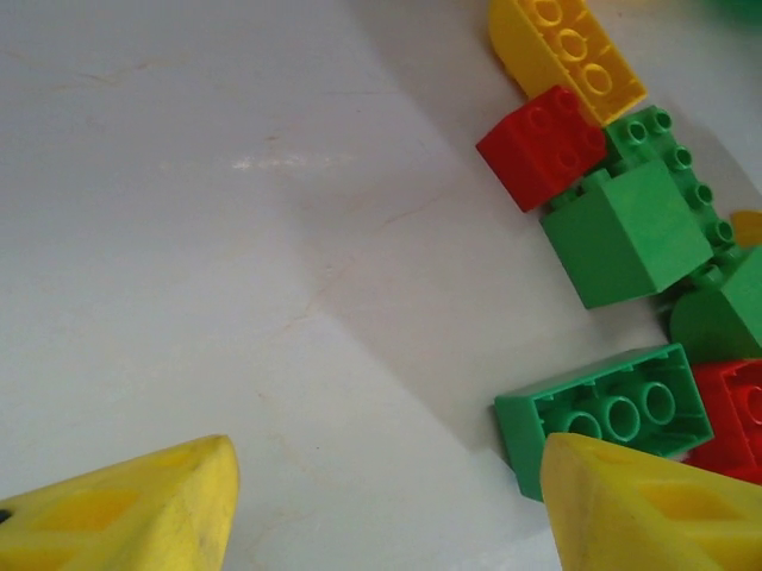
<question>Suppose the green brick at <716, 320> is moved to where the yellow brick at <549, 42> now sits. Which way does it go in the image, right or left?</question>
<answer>left</answer>
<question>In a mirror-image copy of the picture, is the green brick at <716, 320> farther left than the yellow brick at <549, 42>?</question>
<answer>yes</answer>
